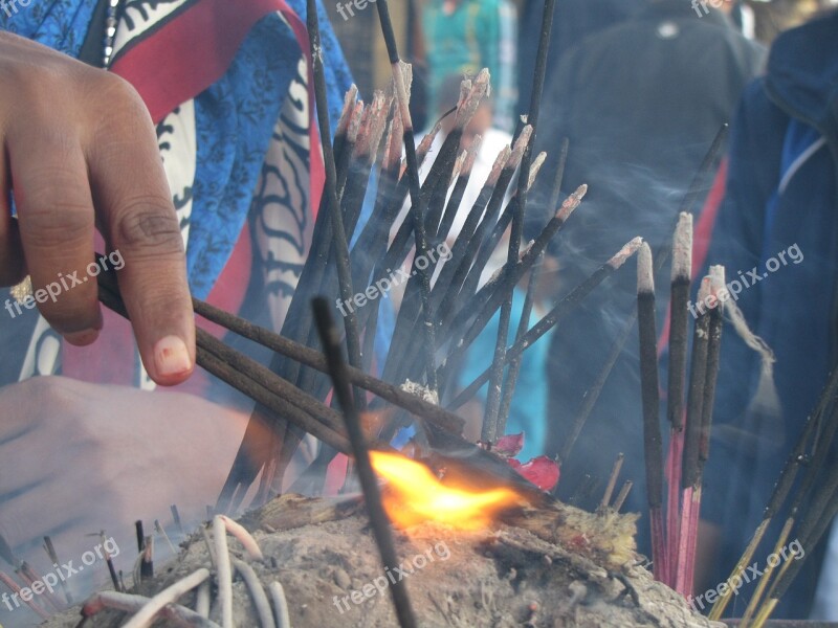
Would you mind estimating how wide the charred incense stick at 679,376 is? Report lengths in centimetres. Around 0.6 cm, I'd say.
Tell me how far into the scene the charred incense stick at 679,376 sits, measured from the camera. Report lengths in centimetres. Maybe 40.8 cm.
